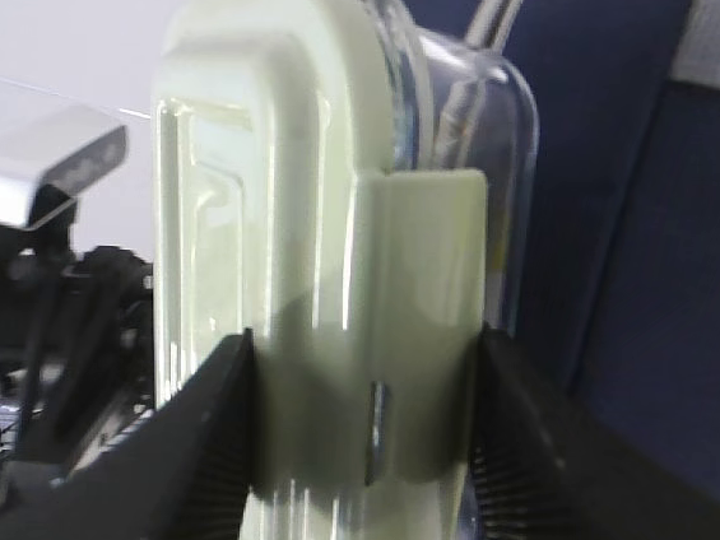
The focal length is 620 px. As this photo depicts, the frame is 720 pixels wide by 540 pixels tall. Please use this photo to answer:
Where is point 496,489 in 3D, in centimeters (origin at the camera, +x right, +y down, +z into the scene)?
(2.1, 3.3, 9.7)

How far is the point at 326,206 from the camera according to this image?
0.101 metres

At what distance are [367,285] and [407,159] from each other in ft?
0.071

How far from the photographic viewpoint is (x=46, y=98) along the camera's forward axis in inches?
35.13

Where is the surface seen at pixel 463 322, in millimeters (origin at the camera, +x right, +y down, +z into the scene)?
(18, 9, 109)

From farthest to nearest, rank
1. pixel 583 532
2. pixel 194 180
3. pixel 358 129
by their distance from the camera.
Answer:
pixel 194 180 → pixel 358 129 → pixel 583 532

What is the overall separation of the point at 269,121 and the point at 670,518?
78 millimetres

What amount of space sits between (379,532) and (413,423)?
0.069 ft

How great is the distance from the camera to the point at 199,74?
12.9cm

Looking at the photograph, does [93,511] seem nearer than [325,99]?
Yes

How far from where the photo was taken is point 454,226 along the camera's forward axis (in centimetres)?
10.3

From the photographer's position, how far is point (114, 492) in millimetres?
69

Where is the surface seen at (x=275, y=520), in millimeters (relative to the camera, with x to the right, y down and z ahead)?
(-16, 47, 121)

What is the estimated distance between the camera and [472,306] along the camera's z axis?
0.110 m

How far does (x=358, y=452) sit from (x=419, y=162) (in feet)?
0.163

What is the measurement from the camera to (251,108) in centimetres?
10.7

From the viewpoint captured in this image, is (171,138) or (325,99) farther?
(171,138)

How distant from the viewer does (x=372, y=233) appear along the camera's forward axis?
0.097 m

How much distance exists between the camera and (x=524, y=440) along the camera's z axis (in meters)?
0.084

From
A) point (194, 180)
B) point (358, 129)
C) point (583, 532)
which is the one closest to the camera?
point (583, 532)

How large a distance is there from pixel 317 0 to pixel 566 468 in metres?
0.079

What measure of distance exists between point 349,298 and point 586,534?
0.050m

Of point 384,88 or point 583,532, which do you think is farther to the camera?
point 384,88
